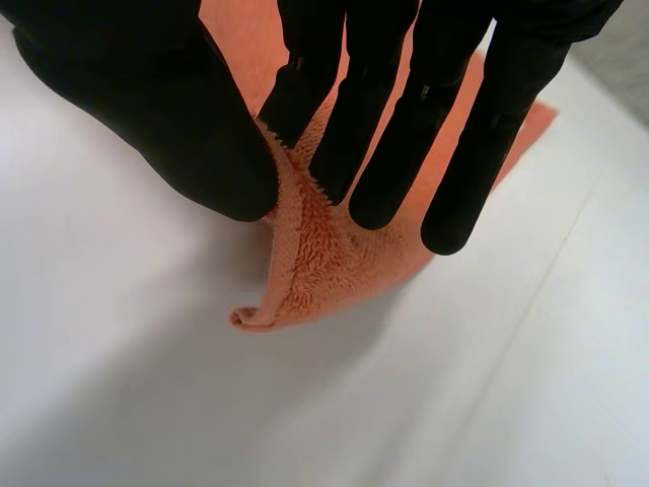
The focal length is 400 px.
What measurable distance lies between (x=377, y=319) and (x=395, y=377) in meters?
0.031

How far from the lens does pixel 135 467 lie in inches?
6.27

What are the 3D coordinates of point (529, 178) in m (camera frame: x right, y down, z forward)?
(0.169, -0.050, 0.320)

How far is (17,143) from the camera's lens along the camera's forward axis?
0.181 m

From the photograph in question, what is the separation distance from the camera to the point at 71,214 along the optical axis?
180 mm

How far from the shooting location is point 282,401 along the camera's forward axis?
7.27 inches

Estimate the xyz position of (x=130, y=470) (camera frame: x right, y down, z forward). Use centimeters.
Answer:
(-7.6, 9.2, 15.8)

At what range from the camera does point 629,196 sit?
0.377 m

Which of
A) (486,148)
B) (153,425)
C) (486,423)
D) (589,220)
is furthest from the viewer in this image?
(589,220)

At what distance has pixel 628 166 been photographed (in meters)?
0.414

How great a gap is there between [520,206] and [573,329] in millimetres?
93

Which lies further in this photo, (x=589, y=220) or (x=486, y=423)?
(x=589, y=220)

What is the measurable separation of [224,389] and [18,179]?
132 mm

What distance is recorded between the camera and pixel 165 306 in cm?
18.1

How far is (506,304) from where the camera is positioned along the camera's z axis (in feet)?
0.815

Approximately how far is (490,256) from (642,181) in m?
0.267

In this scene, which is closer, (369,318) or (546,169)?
(369,318)
